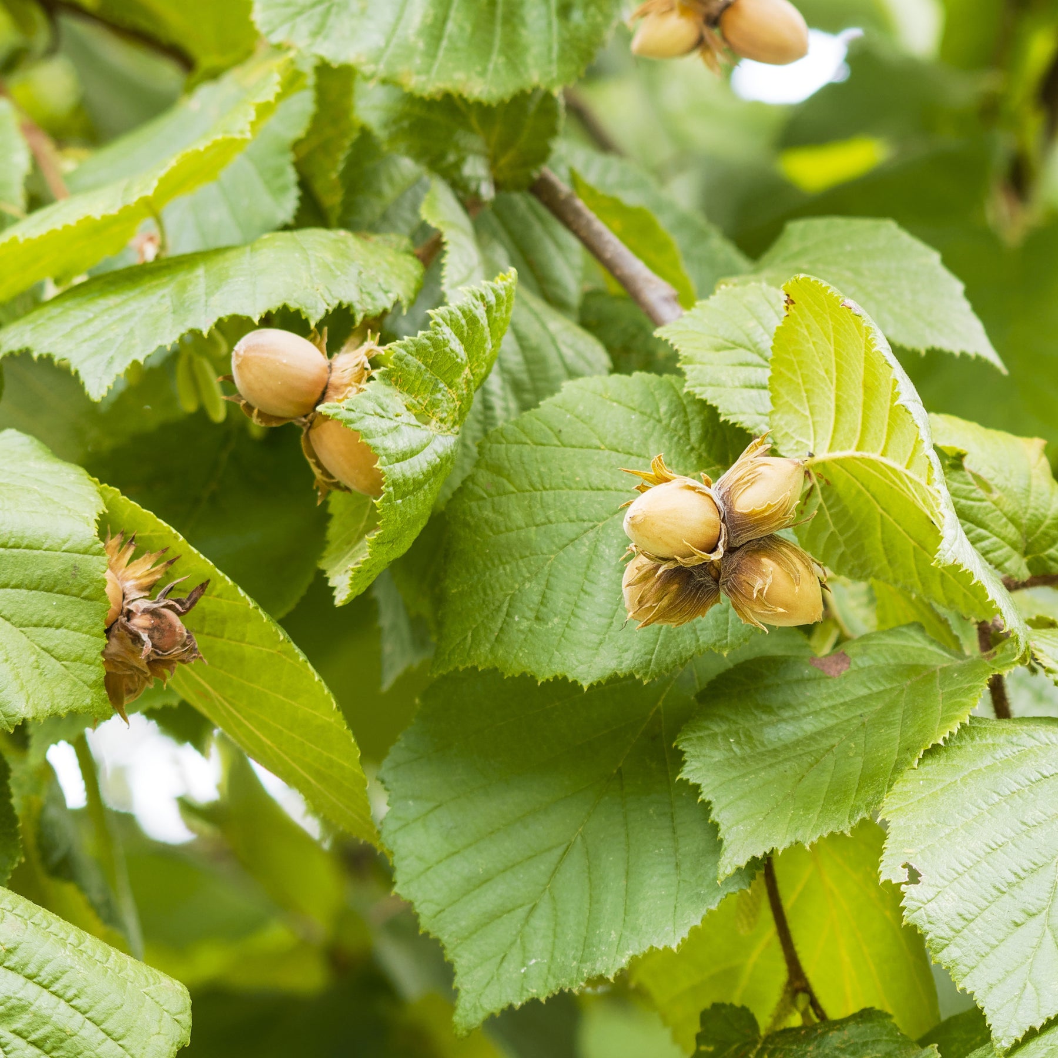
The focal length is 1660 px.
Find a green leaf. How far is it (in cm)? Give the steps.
Pixel: (546, 830)
Edges: (451, 678), (625, 961)
Apparent size = √((625 - 451)² + (961 - 678)²) = 332 px
Actual size ≈ 7.0 cm
Distance from the camera = focal length × actual size / apparent size = 1660 × 7.0 / 332 = 35.0 cm
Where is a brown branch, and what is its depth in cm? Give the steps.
Pixel: (787, 945)
Edges: (766, 860), (819, 1019)
Apparent size = √((819 - 766)² + (1019 - 860)²) = 168 px
Actual size ≈ 3.6 cm
Distance from the camera = focal length × actual size / apparent size = 1660 × 3.6 / 168 = 35.6 cm
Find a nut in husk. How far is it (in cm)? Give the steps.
Pixel: (143, 622)
Edges: (126, 717), (134, 538)
Apparent size = √((134 - 126)² + (717 - 538)²) = 179 px
Actual size ≈ 3.5 cm
Distance from the camera = focal length × actual size / apparent size = 1660 × 3.5 / 179 = 32.5 cm
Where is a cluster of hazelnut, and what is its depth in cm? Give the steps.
Pixel: (720, 545)
Edges: (629, 547), (803, 551)
Apparent size = √((803 - 629)² + (551 - 547)²) = 174 px
Actual size ≈ 3.2 cm
Distance from the camera = focal length × actual size / apparent size = 1660 × 3.2 / 174 = 30.5 cm
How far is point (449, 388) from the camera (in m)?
0.334
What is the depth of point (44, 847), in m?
0.427
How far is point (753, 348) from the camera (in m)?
0.361
